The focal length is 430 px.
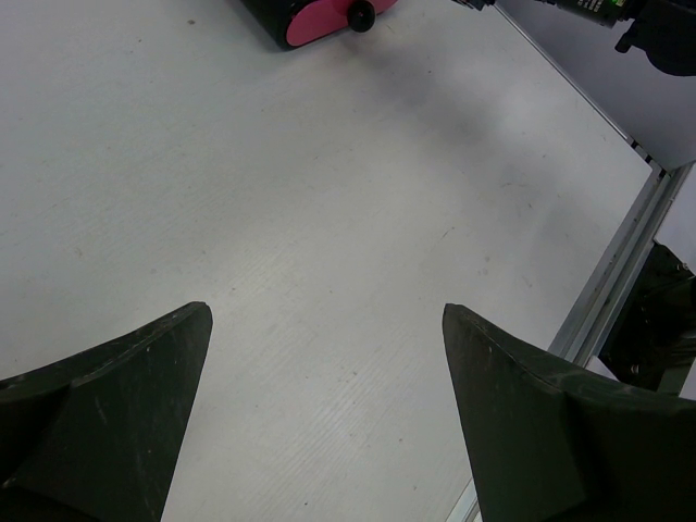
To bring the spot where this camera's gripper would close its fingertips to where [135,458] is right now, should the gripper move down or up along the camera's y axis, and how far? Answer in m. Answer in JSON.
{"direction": "down", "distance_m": 0.028}

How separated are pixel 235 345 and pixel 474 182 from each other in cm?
30.9

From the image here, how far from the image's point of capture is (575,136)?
55.7 cm

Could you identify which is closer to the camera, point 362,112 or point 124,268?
point 124,268

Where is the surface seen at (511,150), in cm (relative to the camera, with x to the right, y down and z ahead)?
(20.5, -13.7, 50.6)

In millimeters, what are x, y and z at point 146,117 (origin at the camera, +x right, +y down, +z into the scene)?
(-167, -127, 367)

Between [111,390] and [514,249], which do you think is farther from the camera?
[514,249]

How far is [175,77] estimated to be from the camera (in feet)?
1.276

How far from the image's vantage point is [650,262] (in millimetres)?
515

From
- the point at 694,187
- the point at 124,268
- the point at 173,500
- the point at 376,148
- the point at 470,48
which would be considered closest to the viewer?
the point at 173,500

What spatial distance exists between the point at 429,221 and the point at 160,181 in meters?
0.253

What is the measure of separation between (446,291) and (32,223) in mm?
348

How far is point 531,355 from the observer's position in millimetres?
95

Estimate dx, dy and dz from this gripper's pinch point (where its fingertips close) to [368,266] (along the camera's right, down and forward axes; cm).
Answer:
(3.1, -1.5, 24.2)

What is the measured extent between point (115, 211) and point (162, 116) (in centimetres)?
9.8

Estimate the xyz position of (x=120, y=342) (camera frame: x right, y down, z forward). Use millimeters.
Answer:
(-54, 19, 104)

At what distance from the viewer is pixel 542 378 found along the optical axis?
80mm

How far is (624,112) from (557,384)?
716 mm

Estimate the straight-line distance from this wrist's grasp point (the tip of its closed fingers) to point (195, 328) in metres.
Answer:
0.043

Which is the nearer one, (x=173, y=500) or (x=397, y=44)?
(x=173, y=500)

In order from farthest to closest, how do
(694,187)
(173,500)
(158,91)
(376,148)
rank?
(694,187)
(376,148)
(158,91)
(173,500)

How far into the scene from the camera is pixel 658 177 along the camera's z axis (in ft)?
1.983

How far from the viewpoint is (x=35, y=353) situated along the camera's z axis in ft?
0.937

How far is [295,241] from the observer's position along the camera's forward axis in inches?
14.80

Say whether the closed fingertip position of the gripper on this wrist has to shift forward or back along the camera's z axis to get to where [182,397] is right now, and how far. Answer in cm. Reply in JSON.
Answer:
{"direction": "back", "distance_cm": 2.3}

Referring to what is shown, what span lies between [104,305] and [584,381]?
0.316 m

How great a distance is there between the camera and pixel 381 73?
0.476 metres
